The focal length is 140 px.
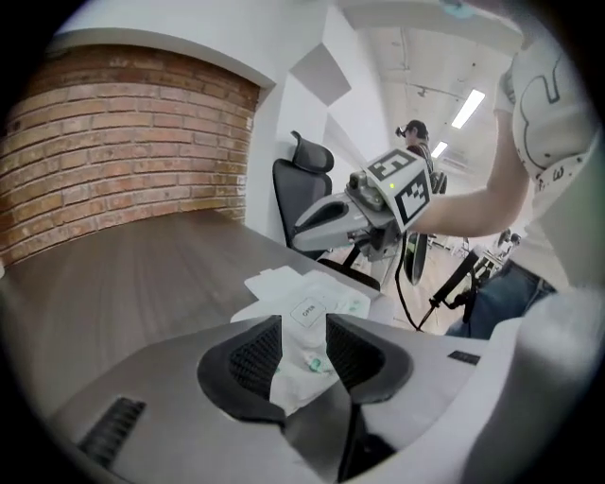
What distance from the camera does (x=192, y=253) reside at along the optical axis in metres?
0.296

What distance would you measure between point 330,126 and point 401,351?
1.491m

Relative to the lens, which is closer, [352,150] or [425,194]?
[425,194]

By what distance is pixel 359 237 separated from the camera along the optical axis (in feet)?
0.600

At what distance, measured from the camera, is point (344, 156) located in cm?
172.0

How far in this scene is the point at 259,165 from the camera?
68.6 cm

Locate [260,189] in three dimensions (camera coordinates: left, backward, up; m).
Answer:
(0.227, -0.726, 0.284)

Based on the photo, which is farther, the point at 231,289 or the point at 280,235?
the point at 280,235

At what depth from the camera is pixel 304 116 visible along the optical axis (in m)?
0.661

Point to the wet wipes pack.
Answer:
(279, 285)

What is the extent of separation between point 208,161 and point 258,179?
0.269 meters

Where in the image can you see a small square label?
[307,309]

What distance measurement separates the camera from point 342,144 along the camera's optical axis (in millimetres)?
1425

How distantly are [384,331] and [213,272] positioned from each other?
0.296 meters

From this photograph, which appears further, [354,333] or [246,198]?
[246,198]

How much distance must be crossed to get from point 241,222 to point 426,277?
3178 millimetres

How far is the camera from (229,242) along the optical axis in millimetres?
384

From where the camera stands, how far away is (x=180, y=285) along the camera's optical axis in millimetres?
204

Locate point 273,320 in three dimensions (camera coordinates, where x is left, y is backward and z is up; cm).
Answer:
(2.3, -10.3, -6.2)
